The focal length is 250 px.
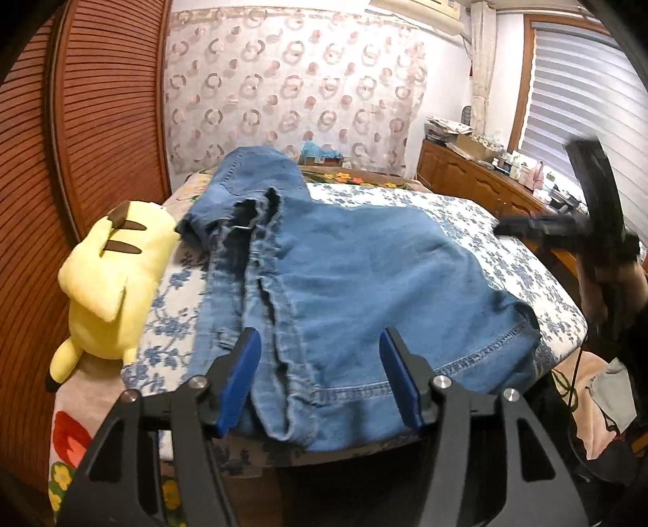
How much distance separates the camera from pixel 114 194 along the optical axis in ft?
2.010

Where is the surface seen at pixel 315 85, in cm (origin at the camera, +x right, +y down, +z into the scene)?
(-5.5, -152.1, 165.2)

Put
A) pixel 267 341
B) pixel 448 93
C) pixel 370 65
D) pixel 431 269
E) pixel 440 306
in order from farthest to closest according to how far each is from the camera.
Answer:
pixel 448 93, pixel 370 65, pixel 431 269, pixel 440 306, pixel 267 341

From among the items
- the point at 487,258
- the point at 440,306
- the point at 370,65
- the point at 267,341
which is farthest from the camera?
the point at 370,65

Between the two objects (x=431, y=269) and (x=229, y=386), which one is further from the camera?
(x=431, y=269)

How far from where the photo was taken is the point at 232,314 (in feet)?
0.581

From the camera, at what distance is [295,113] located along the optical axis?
178.8 cm

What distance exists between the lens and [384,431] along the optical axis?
11.7cm

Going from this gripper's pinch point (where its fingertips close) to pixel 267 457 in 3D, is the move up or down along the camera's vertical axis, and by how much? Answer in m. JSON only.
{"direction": "down", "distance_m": 0.094}

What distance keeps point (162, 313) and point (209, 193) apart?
8.45 inches

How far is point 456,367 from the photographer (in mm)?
158

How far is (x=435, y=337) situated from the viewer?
18.5 cm

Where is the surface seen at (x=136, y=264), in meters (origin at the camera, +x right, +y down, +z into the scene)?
(-0.391, -0.011, 0.419)

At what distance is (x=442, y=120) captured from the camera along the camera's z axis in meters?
1.823

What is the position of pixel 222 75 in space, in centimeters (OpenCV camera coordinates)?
(-79.8, -155.3, 142.8)

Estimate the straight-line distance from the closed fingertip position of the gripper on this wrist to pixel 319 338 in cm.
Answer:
3.9

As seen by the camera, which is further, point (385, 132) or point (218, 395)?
point (385, 132)

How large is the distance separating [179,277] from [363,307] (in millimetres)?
208

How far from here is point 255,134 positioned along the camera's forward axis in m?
1.836

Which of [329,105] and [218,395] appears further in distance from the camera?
[329,105]

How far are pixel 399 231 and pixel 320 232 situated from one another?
3.76 inches

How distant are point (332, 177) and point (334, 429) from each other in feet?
4.642

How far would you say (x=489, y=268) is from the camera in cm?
34.5

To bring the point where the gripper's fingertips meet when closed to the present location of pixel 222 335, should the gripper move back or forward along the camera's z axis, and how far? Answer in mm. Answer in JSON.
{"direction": "forward", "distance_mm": 30}

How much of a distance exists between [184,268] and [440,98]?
2.630m

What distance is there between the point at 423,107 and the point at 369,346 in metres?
2.518

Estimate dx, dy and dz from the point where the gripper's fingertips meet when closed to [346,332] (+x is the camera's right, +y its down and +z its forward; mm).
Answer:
(18, 11, 46)
